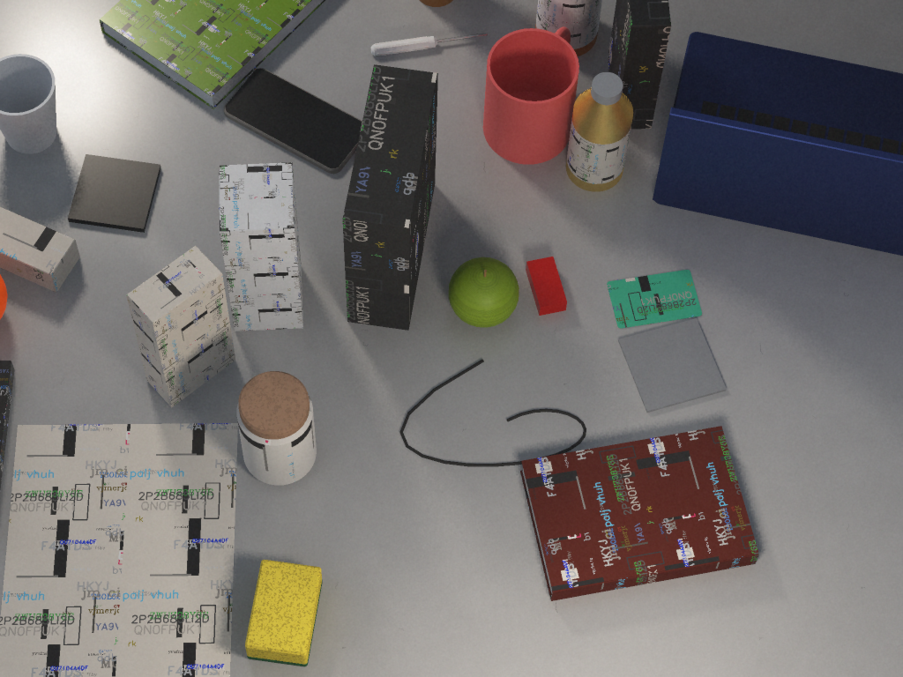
Which has the larger depth value, the sponge located at (284, 613) or the cup located at (27, 103)? Answer in a sentence. -> The more distant is the cup.
i need the depth for the box located at (261, 245)
Measure in m. Answer in a sentence. -> It's roughly 1.84 metres from the lens.
How far is the spot at (274, 145) from me, looking through this camera (m)? Tell me briefly. -> About 2.09 metres from the camera.
What's the z-distance of the spot at (697, 486) from the camera (m)? Tell me briefly. -> Maybe 1.89 metres.
From where this photo was taken, how far away is the spot at (154, 442) (m)? Tell me briefly. -> Looks like 1.92 metres.
